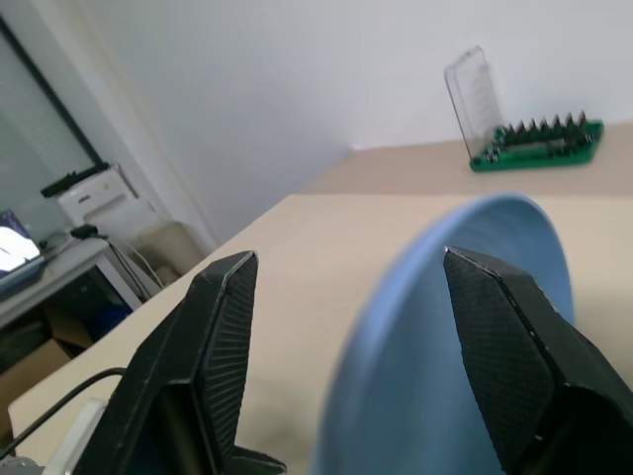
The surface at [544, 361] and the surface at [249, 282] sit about 0.060 m from each other.
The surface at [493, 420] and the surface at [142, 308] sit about 0.668 m from each other.
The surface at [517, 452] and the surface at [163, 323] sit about 0.065 m from each other.
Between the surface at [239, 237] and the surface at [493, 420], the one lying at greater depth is the surface at [239, 237].
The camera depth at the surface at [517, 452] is 0.066 m.
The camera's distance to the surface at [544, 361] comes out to 0.060 m.
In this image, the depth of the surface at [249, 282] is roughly 0.091 m.
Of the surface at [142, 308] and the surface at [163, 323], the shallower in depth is the surface at [163, 323].
